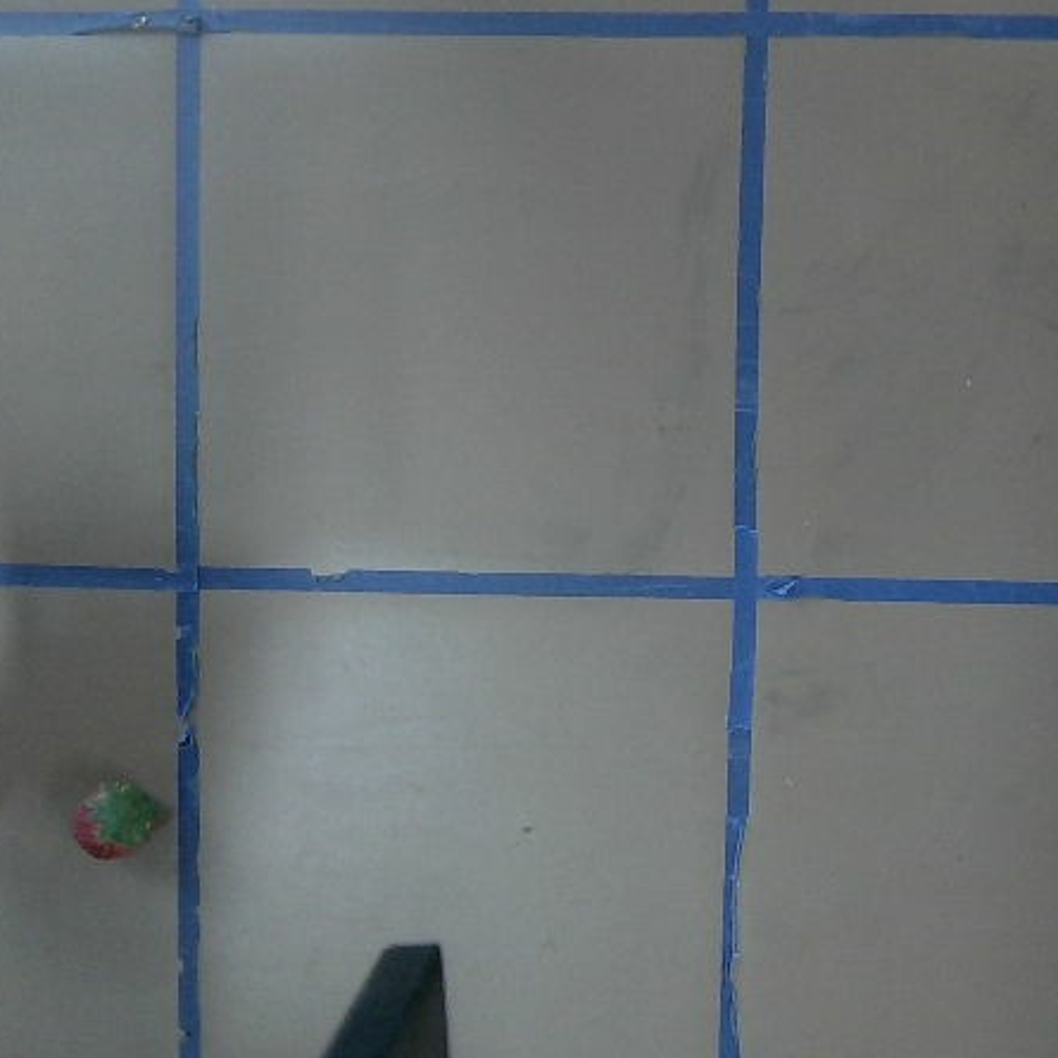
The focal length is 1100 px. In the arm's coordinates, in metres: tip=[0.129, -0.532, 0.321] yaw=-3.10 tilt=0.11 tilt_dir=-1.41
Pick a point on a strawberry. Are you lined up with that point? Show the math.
Strawberry: at (120, 814)
Going straight down, the gripper lands at: (737, 701)
Error right in the picture ≈ -0.260 m
Error up in the picture ≈ -0.040 m
Picture right, in the arm's axes = (cos(yaw), sin(yaw)) = (cos(-3.10), sin(-3.10)) = (-0.999, -0.042)
Picture up, in the arm's axes = (-sin(yaw), cos(yaw)) = (0.042, -0.999)
Move = error right × picture right + error up × picture up = -0.260 × (-0.999, -0.042) + (-0.040) × (0.042, -0.999) = (0.258, 0.051) m
Goal = tip + move = (0.129, -0.532) + (0.258, 0.051) = (0.387, -0.481) m
Distance to move = √(0.258² + 0.051²) = 0.263 m
Lined up (within 0.02 m)? 0.263 ≥ 0.02, so no
